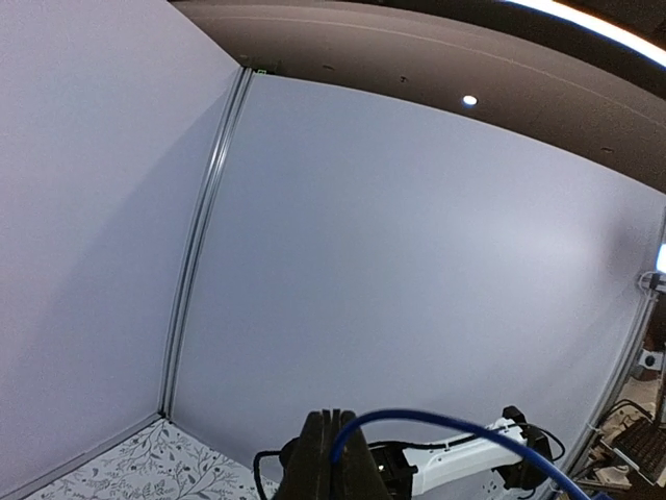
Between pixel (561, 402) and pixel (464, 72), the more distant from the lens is pixel (464, 72).
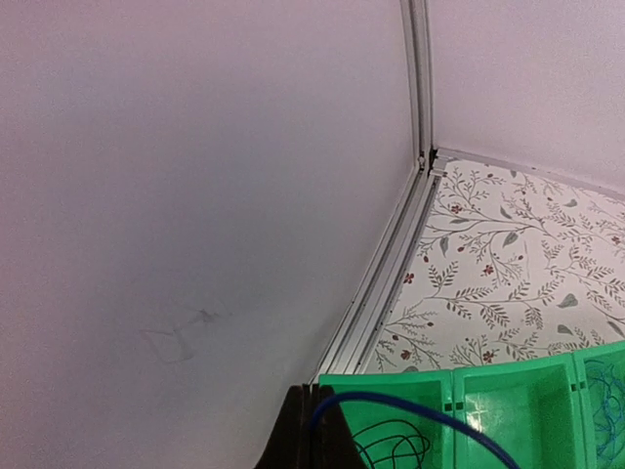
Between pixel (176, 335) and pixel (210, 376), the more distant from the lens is pixel (210, 376).
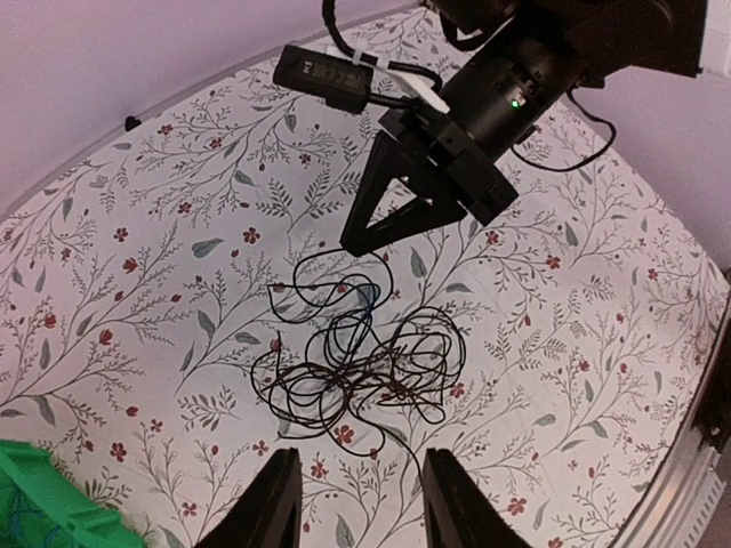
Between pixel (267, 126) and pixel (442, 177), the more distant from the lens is pixel (267, 126).
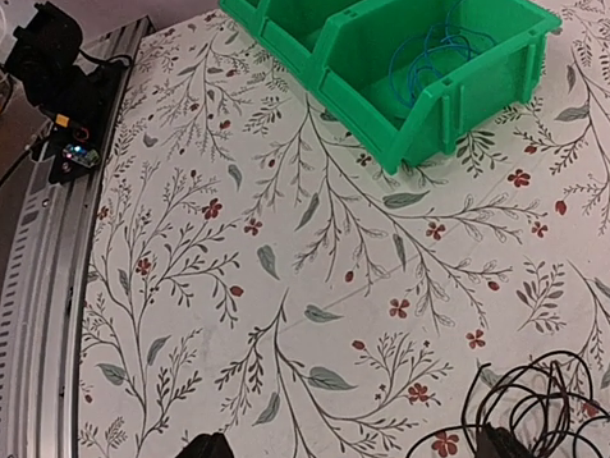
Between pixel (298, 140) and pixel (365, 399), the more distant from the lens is pixel (298, 140).
